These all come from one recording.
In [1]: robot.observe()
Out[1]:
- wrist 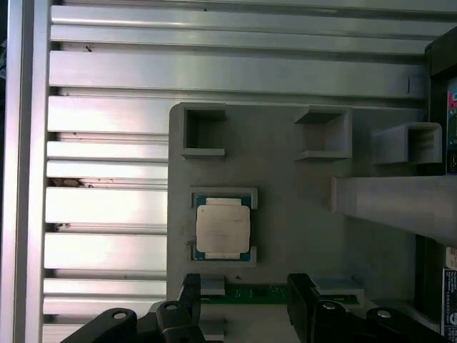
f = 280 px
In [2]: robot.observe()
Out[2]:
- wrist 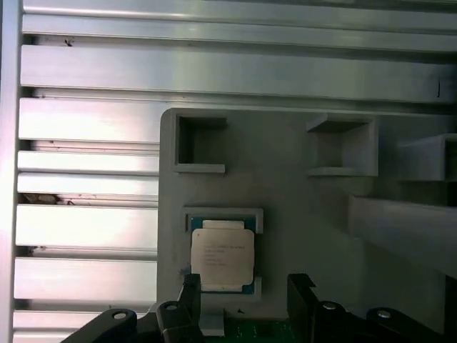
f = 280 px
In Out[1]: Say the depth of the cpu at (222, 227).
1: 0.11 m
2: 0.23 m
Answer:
2
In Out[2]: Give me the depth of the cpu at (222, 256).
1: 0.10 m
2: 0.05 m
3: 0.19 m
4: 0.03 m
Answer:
3
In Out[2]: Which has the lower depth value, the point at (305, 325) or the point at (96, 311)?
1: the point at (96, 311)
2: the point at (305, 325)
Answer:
2
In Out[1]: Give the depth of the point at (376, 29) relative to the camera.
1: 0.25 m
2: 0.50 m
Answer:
1
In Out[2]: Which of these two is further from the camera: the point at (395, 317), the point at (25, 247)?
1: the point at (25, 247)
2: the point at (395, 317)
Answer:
1
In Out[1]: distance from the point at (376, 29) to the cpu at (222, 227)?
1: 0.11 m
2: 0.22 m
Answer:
2
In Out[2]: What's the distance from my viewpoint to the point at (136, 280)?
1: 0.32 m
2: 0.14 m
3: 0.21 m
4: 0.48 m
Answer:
3
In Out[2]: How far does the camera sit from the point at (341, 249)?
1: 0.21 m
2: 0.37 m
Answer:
1
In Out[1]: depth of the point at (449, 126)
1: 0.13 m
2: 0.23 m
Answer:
2
